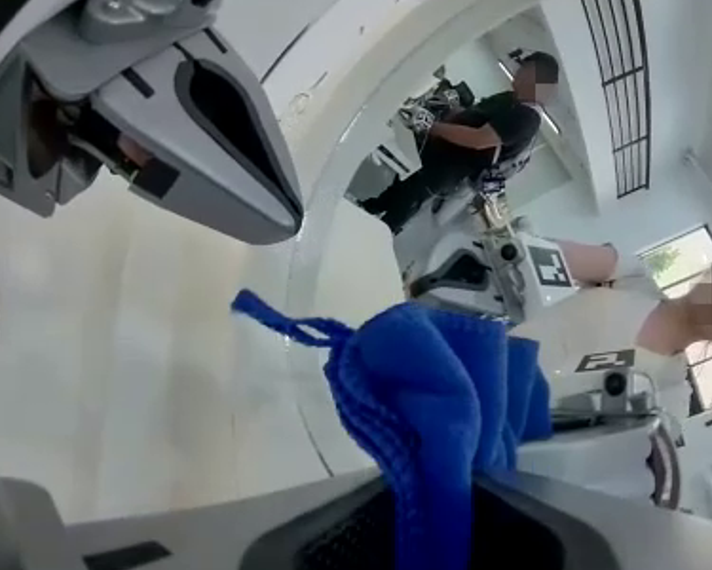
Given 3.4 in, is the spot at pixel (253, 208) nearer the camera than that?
no
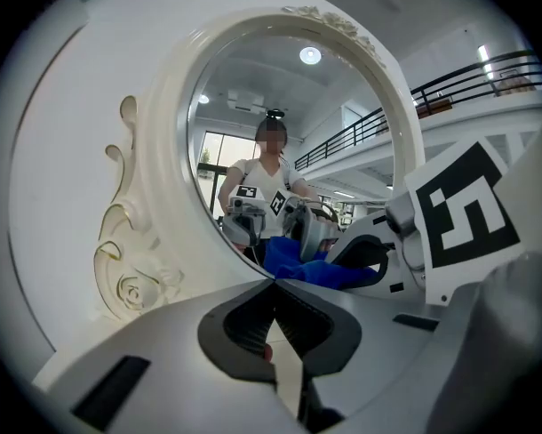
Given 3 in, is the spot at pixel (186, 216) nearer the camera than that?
no
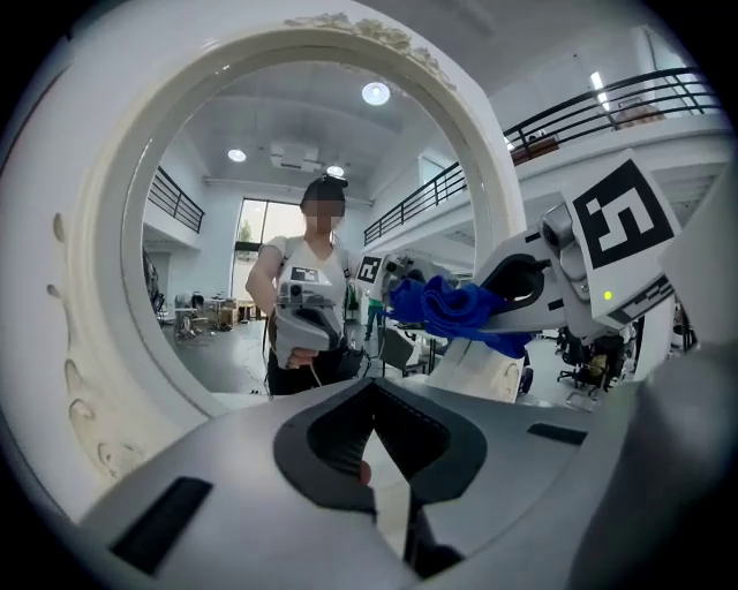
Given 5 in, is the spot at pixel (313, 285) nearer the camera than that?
no
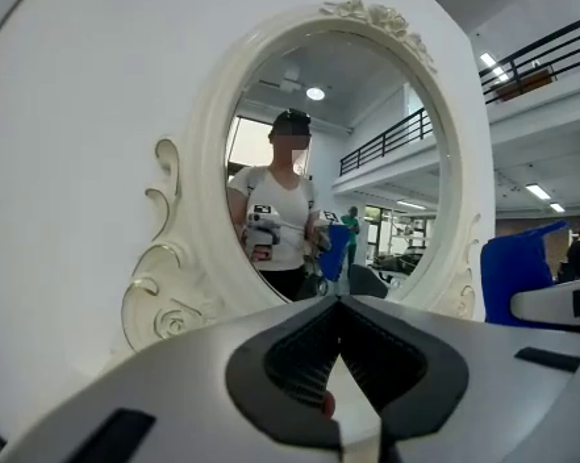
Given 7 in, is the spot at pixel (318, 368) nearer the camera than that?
yes
